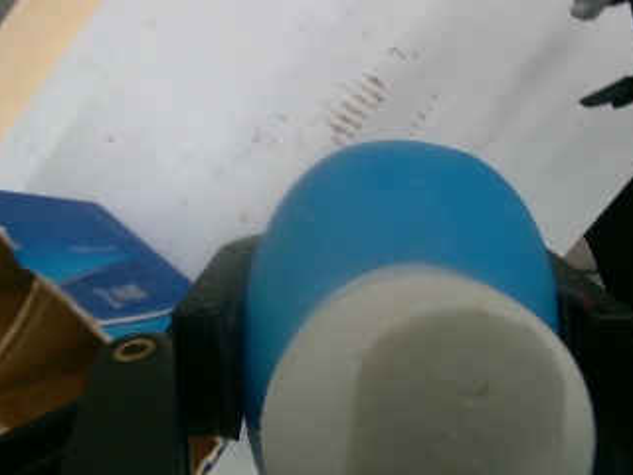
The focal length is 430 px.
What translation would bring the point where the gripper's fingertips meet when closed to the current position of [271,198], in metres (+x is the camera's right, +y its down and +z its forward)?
(-0.058, -0.045, 0.305)

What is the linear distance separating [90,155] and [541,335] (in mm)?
474

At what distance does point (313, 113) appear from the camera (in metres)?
0.410

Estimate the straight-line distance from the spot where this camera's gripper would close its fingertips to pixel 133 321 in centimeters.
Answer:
24.0

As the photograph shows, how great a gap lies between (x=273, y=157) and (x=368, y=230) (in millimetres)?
356

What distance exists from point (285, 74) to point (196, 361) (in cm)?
38.1

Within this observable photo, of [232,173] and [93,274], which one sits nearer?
[93,274]

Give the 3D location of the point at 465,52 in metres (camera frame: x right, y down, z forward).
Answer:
(0.138, -0.172, 0.390)

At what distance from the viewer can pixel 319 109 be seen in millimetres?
409

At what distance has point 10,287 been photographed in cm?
40.4

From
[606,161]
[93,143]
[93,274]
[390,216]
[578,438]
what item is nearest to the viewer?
[578,438]

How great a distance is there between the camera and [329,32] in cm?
40.5

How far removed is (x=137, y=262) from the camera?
382mm

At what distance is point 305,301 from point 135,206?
1.344 feet

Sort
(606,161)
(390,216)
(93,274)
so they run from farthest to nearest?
1. (606,161)
2. (93,274)
3. (390,216)

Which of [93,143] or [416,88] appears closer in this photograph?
[416,88]

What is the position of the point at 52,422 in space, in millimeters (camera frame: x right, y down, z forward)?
(-40, 28, 67)

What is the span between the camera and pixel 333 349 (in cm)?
5.5

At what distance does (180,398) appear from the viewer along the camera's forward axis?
0.064 meters

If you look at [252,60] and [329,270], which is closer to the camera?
[329,270]

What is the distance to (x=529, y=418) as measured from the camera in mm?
52

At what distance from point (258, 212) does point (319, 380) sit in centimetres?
37.2

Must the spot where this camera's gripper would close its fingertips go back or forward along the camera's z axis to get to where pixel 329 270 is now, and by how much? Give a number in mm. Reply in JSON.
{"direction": "back", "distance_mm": 42}

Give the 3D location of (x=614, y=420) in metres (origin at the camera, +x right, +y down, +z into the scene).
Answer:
(0.050, 0.031, 0.069)

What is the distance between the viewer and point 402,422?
0.174 ft

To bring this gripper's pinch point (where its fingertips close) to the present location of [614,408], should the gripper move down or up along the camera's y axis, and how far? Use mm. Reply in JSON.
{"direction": "down", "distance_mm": 21}

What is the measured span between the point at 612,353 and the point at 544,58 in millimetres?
393
